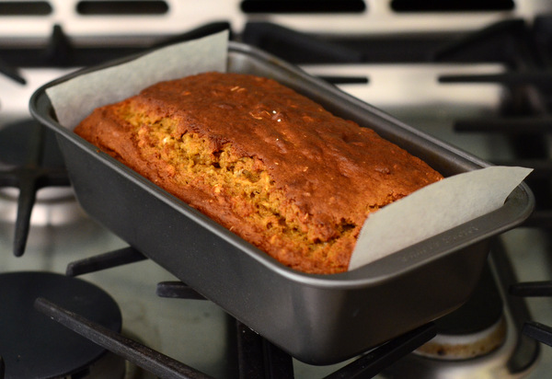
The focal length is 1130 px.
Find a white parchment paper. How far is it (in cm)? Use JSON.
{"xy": [377, 226], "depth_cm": 51.0}
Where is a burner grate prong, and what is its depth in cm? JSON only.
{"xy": [105, 261], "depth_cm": 61.8}
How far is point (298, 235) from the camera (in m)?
0.56
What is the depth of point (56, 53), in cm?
81.2
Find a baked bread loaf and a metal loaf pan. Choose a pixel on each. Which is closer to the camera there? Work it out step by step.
Baked bread loaf: at (259, 161), depth ≈ 58.5 cm
Metal loaf pan: at (277, 285), depth ≈ 51.7 cm
Compare the depths: 51.7 < 58.5
Closer: metal loaf pan
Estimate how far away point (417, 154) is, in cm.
62.0
